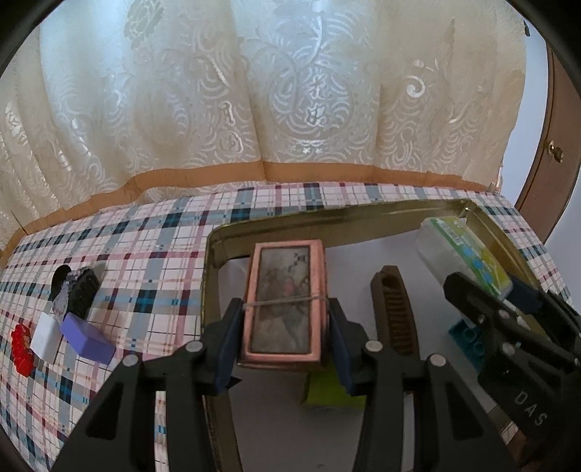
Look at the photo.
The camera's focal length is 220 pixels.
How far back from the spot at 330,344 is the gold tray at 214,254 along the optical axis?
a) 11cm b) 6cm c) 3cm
b) 6cm
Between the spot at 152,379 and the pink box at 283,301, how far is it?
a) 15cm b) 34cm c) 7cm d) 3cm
c) 7cm
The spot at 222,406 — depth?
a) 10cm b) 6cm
a) 10cm
